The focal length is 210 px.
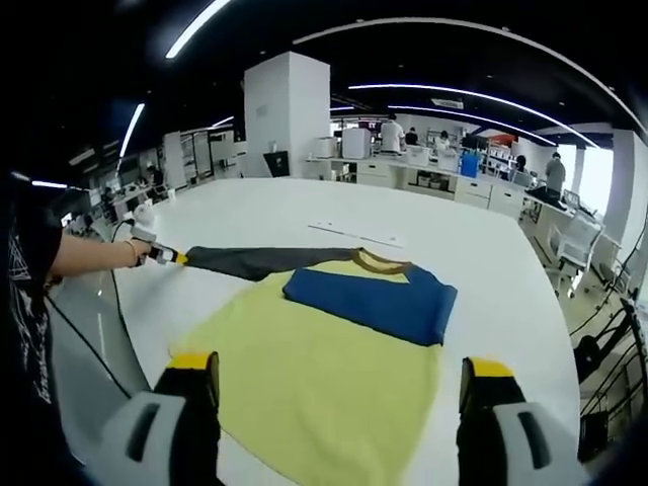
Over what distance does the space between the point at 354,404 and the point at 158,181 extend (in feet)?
21.565

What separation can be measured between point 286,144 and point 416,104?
5013 millimetres

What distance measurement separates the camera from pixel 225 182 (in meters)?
1.534

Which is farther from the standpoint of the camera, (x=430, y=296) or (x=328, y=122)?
(x=328, y=122)

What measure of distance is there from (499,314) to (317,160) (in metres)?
2.817

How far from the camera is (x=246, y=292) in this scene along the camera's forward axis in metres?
0.384

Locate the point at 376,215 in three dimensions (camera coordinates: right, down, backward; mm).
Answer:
(142, -149, -717)

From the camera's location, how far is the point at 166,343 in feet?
0.853

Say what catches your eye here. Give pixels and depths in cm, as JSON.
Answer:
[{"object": "white square pillar", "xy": [286, 111], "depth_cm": 235.2}, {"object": "broad white table", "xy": [405, 229], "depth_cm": 61.8}]

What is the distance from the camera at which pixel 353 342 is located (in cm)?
28.7

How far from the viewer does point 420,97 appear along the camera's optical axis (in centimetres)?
458.0

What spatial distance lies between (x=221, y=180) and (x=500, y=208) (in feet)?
9.175

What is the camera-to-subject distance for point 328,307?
347 mm

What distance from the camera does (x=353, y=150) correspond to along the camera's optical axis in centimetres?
232.1

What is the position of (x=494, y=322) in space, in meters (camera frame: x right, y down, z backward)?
(0.284, 0.114, -0.290)

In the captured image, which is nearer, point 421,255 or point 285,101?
point 421,255

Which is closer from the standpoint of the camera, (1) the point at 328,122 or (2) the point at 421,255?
(2) the point at 421,255

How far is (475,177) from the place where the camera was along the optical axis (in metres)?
1.846
